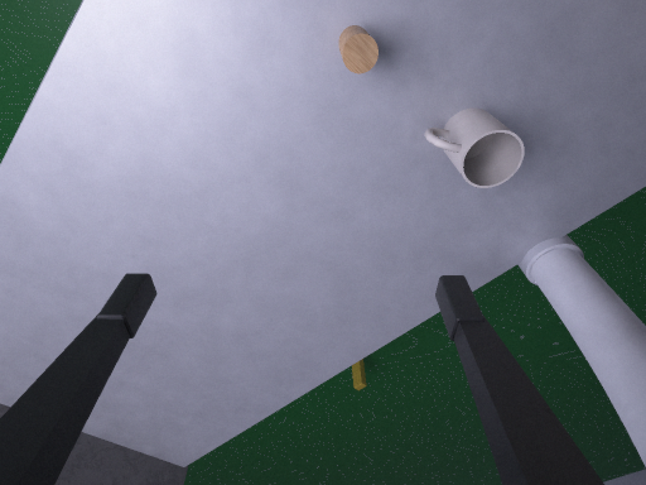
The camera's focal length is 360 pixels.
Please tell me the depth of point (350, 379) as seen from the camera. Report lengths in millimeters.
2405 mm
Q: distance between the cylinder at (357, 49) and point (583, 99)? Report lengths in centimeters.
31.4 cm
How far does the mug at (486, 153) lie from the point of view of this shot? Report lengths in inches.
19.2 in
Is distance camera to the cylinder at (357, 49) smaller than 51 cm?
Yep
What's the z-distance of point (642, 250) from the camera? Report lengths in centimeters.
180.6 cm
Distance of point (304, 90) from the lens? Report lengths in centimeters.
45.0 cm
